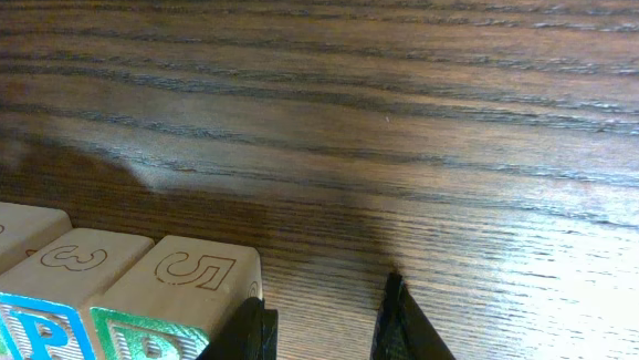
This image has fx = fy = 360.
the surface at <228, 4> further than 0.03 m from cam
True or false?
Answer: True.
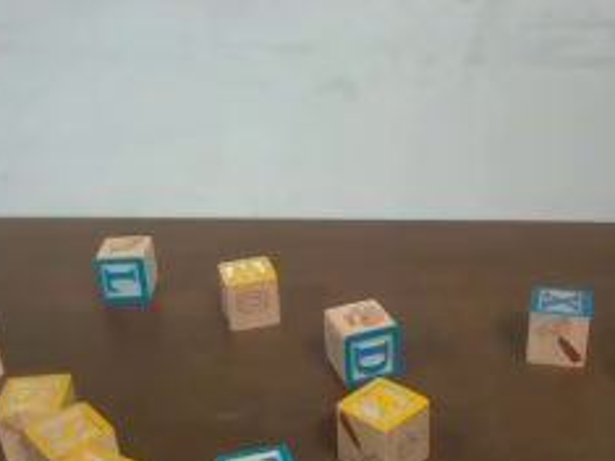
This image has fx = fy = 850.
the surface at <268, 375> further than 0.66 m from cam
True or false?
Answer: False.
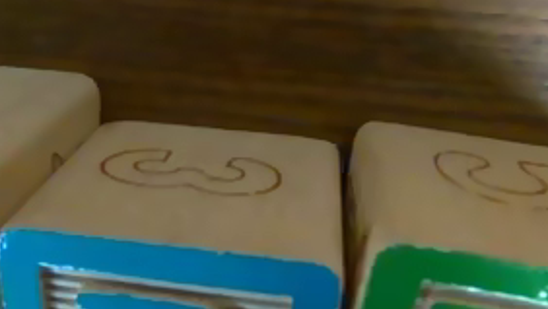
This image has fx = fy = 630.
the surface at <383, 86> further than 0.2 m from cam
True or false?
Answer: False.
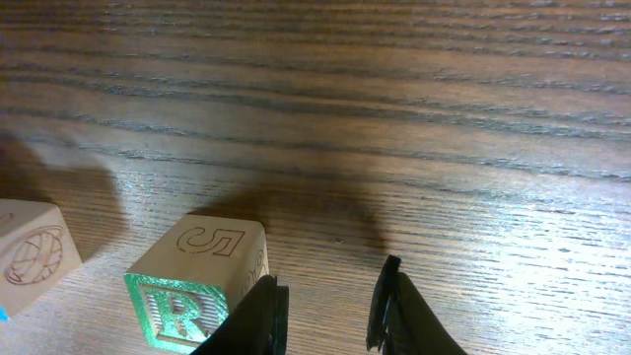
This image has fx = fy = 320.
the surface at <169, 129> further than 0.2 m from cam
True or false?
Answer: False.
